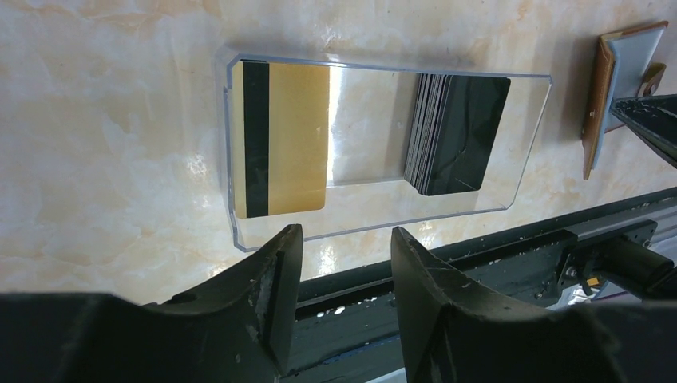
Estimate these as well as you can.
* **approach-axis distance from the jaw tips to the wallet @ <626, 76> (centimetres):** 23
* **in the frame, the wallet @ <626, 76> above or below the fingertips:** above
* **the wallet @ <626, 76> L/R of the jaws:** right
